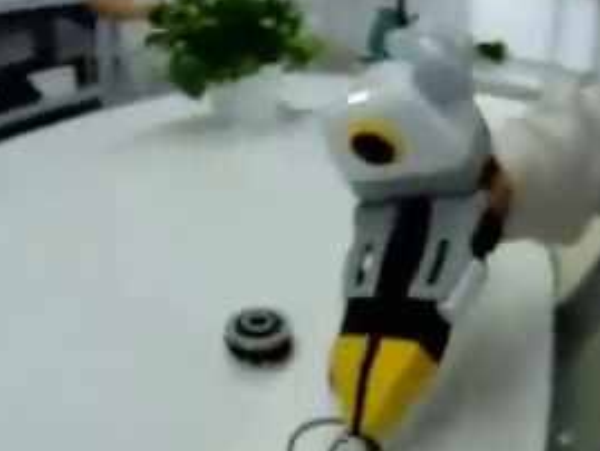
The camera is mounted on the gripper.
Q1. What depth does the camera see the spot at (206, 204) at? I need it in centimetres. Round it. Leave out the unit.
A1. 54

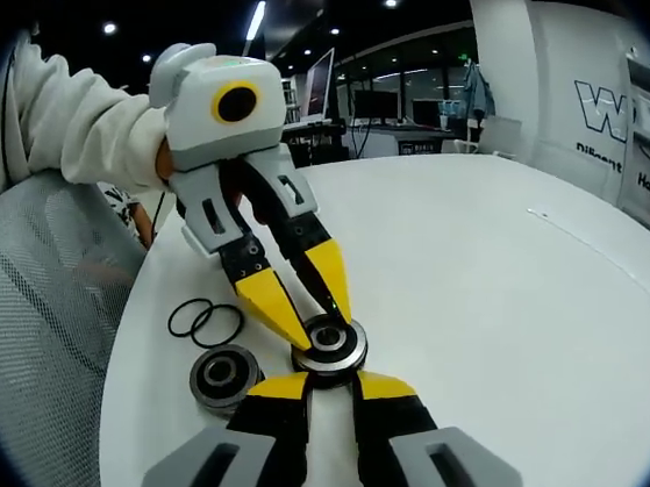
Q2. What depth does the camera see the spot at (219, 162) at? I need it in centimetres. Round it. Leave out the unit.
A2. 14

